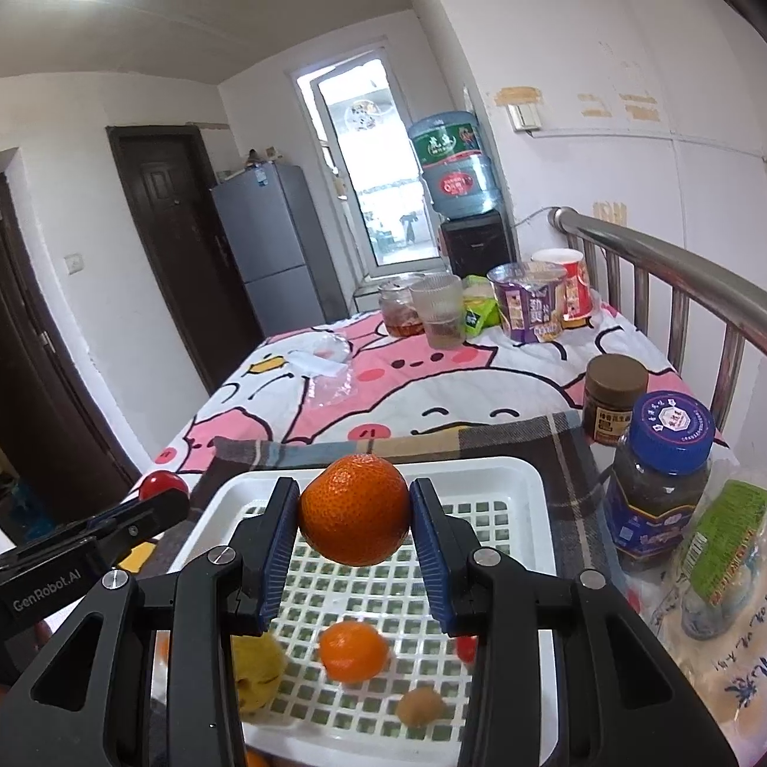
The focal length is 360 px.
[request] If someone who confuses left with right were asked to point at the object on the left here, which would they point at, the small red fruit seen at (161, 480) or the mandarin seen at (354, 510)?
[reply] the mandarin
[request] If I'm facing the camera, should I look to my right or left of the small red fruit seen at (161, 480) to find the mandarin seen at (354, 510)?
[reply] left
